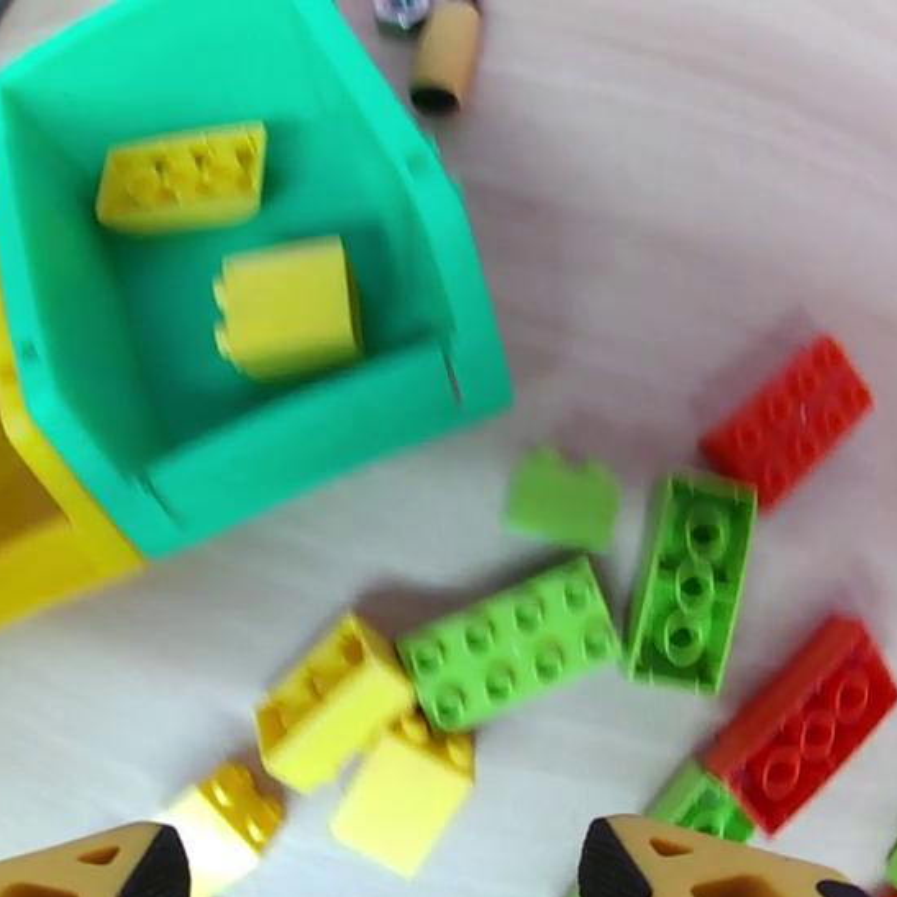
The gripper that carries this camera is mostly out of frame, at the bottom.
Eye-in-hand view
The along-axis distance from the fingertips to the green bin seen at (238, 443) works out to 12.0 cm.
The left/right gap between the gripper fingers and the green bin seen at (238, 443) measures 3.9 cm left.
